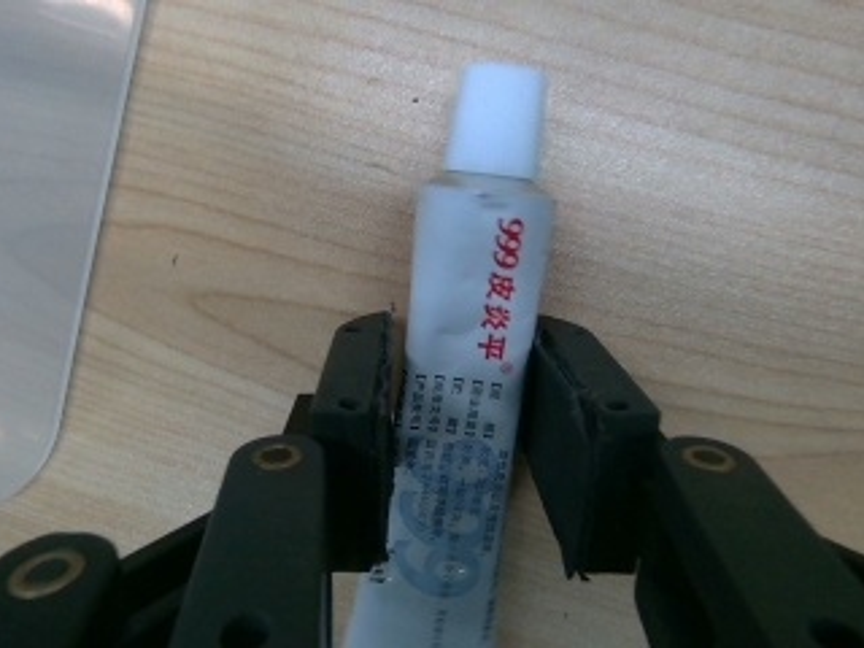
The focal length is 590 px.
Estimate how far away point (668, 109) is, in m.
0.100
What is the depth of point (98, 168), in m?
0.111
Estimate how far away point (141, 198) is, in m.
0.111
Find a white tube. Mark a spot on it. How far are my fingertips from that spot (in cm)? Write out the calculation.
Where the fingertips would meet: at (455, 357), depth ≈ 11.2 cm
White tube: at (484, 220), depth ≈ 7.8 cm
Ahead = object depth - fingertip depth = 7.8 - 11.2 = -3.4 cm
Right of the fingertips ≈ 0.1 cm
Down from the fingertips ≈ -2.0 cm
Total distance = sqrt(ahead^2 + right^2 + down^2) = sqrt((-3.4)^2 + 0.1^2 + (-2.0)^2) = 3.9 cm
